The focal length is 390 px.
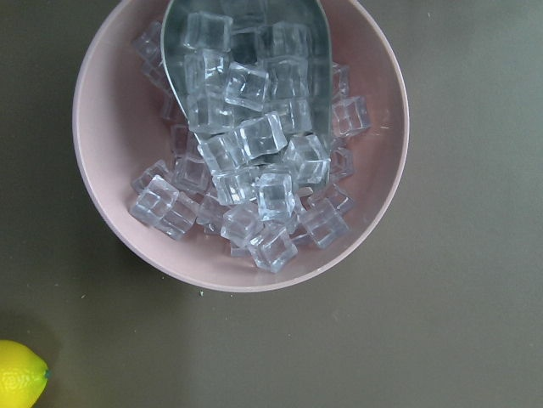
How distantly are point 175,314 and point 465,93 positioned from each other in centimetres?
31.4

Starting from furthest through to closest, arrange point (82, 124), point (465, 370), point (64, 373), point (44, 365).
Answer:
1. point (465, 370)
2. point (64, 373)
3. point (44, 365)
4. point (82, 124)

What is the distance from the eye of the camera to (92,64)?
0.228 meters

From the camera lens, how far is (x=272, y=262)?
25.8cm

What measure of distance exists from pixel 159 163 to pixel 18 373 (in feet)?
0.621

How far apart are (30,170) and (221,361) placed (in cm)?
22.6

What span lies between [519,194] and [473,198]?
0.043 metres

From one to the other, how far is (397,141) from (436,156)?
0.114 m

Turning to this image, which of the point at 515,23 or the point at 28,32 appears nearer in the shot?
the point at 28,32

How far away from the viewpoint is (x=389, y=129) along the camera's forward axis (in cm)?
25.7

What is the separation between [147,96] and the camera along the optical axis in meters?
0.286

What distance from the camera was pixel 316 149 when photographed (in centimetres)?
24.6

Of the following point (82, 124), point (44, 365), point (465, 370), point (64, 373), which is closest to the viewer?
point (82, 124)

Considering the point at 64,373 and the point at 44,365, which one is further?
the point at 64,373

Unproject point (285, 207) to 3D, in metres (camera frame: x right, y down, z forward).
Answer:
(0.008, 0.003, 0.248)

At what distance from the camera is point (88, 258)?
0.329 metres

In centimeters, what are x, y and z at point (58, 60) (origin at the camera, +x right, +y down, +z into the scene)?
(-17.3, -11.5, 31.8)

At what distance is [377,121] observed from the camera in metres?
0.271

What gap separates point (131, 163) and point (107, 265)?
10.4 centimetres

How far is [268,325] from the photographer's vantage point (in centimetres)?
34.2

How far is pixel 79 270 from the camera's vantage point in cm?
32.9

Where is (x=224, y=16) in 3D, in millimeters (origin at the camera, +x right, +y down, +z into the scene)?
(-29, -111, 235)

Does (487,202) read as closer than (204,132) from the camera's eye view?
No
